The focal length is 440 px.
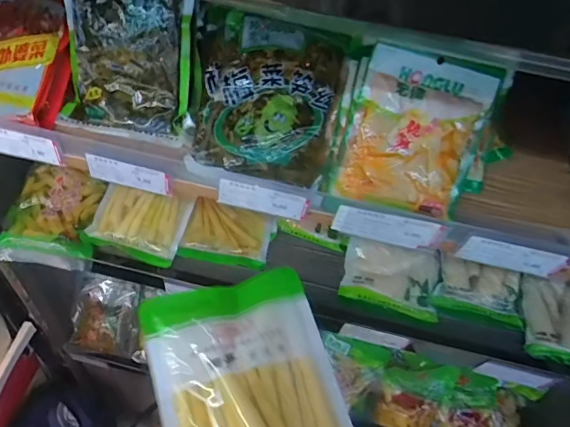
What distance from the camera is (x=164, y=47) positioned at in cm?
46.8

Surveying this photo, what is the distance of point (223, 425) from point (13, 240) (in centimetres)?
47.5

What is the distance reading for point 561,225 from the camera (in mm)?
508

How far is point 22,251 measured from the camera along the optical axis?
623 mm

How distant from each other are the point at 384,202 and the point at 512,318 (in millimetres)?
363

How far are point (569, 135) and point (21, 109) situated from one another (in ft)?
2.010

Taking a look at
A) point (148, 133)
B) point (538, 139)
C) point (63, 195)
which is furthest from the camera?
point (63, 195)

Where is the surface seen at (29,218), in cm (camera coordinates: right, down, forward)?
(-39.7, 0.7, 63.2)

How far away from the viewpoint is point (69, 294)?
98.7cm

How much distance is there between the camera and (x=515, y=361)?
0.650 metres

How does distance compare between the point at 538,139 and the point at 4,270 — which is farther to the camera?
the point at 4,270

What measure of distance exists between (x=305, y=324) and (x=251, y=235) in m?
0.325

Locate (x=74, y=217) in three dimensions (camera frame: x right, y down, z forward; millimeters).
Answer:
(-326, 6, 640)

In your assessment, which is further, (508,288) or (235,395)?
(508,288)

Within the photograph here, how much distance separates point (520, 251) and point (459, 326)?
0.255m

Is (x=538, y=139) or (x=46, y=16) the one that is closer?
(x=46, y=16)

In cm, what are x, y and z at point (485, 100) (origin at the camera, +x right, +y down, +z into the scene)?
(19.4, -11.1, 45.8)

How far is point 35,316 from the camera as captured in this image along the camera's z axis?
809 millimetres

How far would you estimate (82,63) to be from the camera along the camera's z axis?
1.600 ft

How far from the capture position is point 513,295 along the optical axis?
2.247 feet

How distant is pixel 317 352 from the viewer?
37.7cm

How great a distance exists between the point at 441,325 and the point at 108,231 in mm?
514

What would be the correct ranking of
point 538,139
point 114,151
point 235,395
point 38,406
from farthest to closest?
point 38,406 → point 538,139 → point 114,151 → point 235,395
